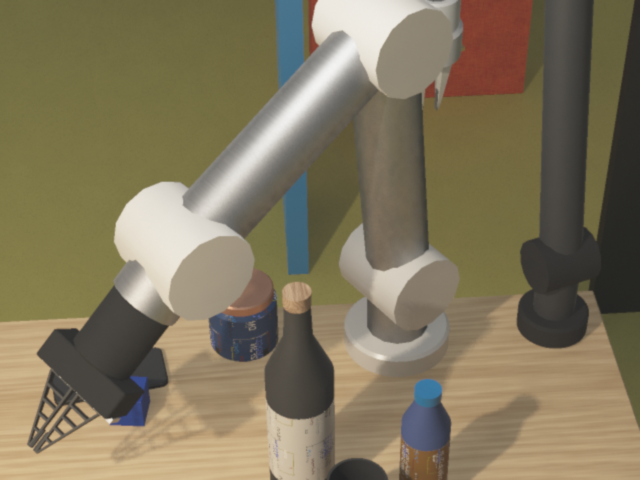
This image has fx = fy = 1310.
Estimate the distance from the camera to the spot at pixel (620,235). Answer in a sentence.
The depth is 8.9 ft.

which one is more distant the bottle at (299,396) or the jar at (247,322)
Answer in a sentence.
The jar is farther.

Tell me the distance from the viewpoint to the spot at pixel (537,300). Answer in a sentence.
It's about 5.6 ft away.

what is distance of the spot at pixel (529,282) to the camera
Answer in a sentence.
It's 5.5 ft away.

